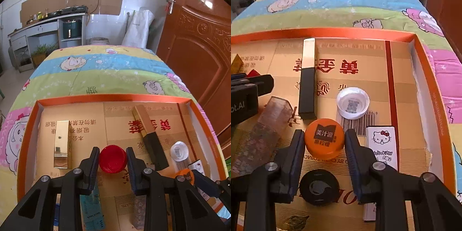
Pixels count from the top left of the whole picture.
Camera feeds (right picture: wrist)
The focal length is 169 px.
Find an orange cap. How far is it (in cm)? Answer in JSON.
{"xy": [325, 143], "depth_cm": 11.3}
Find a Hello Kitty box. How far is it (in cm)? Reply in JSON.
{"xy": [382, 143], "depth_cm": 12.2}
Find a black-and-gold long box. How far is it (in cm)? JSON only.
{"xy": [307, 79], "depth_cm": 16.6}
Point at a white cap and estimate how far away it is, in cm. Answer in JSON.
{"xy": [351, 103], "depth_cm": 15.2}
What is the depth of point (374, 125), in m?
0.13
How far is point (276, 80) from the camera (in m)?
0.19
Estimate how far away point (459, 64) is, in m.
0.19
